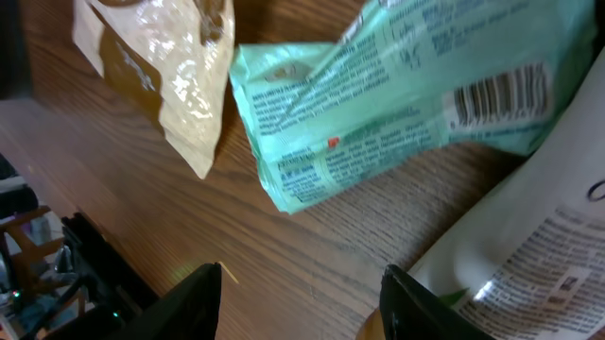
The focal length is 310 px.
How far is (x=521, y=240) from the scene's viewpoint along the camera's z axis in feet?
0.270

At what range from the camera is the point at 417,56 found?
0.094 m

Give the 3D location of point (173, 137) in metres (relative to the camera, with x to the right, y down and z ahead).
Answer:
(-0.088, -0.022, 0.214)

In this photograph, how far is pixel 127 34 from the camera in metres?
0.177

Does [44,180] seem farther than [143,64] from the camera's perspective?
Yes

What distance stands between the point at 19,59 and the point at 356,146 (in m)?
0.406

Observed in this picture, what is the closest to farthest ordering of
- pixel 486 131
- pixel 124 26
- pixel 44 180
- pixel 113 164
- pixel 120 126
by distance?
pixel 486 131, pixel 124 26, pixel 120 126, pixel 113 164, pixel 44 180

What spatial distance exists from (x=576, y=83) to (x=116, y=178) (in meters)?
0.332

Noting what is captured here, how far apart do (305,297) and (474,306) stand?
4.78 inches

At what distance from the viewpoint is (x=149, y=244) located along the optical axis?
29.7 centimetres

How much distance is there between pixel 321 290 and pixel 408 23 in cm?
15.0

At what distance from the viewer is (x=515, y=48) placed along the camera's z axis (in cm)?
8.2

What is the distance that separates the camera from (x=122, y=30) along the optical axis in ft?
0.583

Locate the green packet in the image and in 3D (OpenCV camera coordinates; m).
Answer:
(379,112), at (0.028, -0.019, 0.107)

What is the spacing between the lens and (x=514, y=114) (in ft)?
0.292

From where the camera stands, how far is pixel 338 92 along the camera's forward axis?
0.364 ft

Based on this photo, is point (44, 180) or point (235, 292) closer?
point (235, 292)

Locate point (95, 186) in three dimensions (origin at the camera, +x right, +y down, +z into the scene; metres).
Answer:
(-0.224, 0.019, 0.332)
